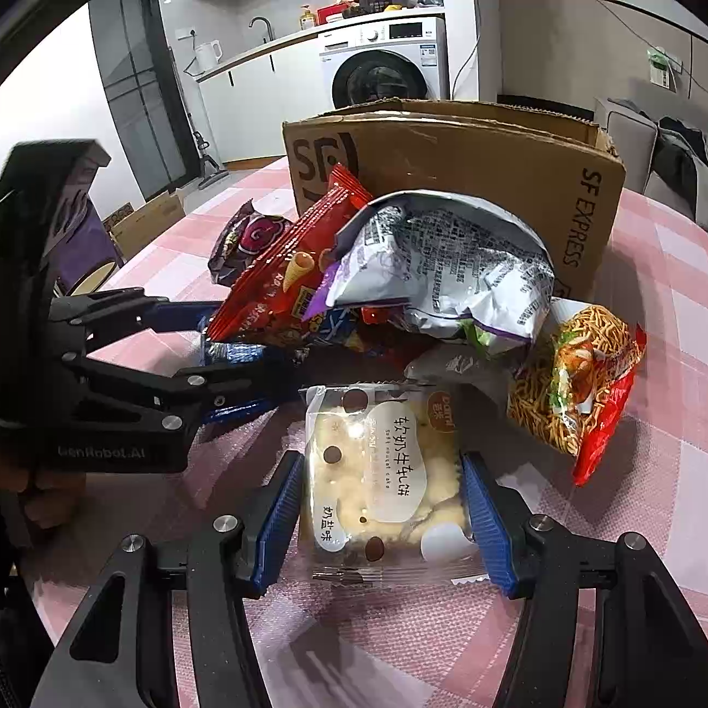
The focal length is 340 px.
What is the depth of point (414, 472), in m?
0.108
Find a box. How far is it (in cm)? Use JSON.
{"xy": [476, 158], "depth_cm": 14.1}
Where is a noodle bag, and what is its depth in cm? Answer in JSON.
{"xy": [574, 376], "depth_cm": 10.2}
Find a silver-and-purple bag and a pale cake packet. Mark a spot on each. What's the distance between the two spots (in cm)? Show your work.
Silver-and-purple bag: at (449, 262), depth ≈ 10.6 cm
Pale cake packet: at (389, 463), depth ≈ 10.9 cm
Gap across the image ≈ 7.0 cm
Depth gap = 10.9 - 10.6 = 0.3 cm
Distance = sqrt(gap across the image^2 + depth gap^2) = sqrt(7.0^2 + 0.3^2) = 7.0 cm
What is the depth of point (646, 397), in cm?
16.3
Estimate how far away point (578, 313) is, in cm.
12.4
